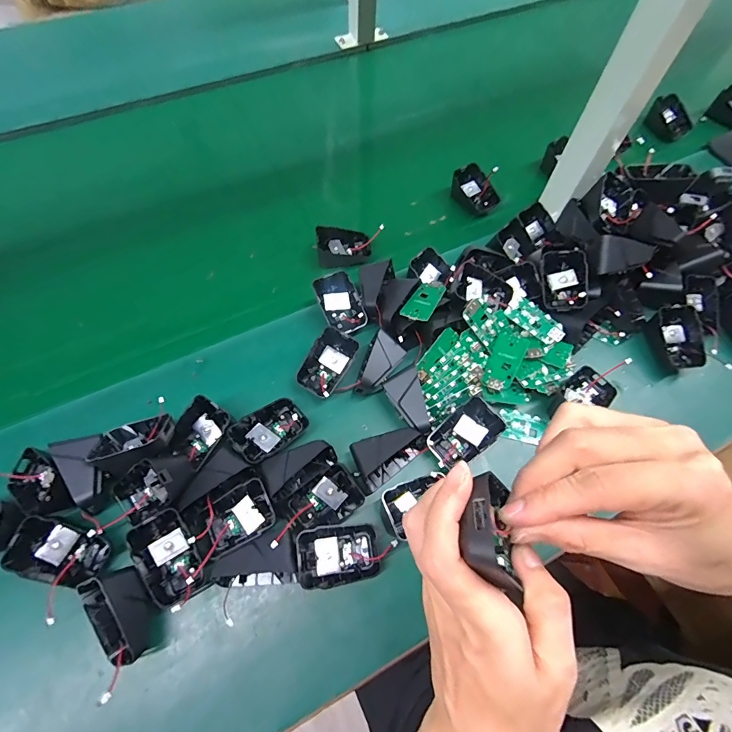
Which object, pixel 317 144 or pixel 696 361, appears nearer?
pixel 696 361

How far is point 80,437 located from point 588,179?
0.60 m

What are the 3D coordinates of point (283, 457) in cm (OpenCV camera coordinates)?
(-7.6, 8.4, 36.3)

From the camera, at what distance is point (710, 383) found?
442 millimetres

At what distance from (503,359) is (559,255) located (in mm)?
139

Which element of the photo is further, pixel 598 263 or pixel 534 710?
pixel 598 263

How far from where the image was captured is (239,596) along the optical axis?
0.34 metres

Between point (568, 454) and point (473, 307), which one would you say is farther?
point (473, 307)

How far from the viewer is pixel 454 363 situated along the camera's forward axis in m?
0.41

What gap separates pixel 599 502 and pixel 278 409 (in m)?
0.30

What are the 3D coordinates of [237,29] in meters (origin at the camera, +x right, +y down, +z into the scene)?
(-0.266, -0.699, 0.820)

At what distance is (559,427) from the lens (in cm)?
20.1

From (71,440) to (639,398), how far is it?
22.68 inches

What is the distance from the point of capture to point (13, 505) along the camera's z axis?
340 millimetres

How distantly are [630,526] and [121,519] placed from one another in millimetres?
389

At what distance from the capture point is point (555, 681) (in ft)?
0.55

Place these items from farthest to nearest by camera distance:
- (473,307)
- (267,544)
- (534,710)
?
(473,307)
(267,544)
(534,710)

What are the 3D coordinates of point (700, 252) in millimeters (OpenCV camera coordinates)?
(385, -131, 454)

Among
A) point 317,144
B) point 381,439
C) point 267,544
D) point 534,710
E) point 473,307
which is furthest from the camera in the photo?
point 317,144

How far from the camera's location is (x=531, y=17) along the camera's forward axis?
2.453 ft

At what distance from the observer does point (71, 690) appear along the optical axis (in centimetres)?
30.6

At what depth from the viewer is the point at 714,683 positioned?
21.5 centimetres

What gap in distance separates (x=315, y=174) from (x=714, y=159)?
2.204 feet
